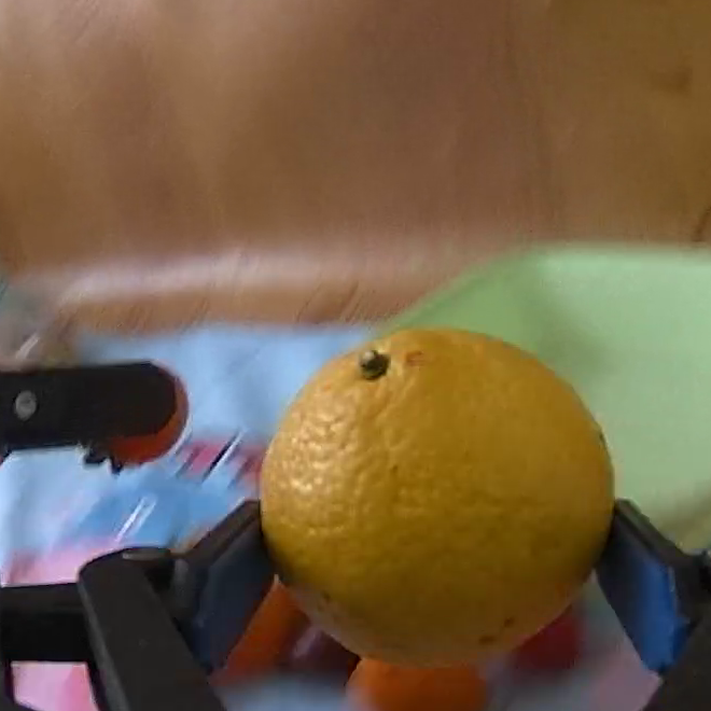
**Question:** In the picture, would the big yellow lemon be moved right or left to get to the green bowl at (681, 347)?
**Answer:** right

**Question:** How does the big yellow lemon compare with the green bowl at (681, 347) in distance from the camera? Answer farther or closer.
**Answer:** closer

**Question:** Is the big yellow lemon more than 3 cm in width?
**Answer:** yes

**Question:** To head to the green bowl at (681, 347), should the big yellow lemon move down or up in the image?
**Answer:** up

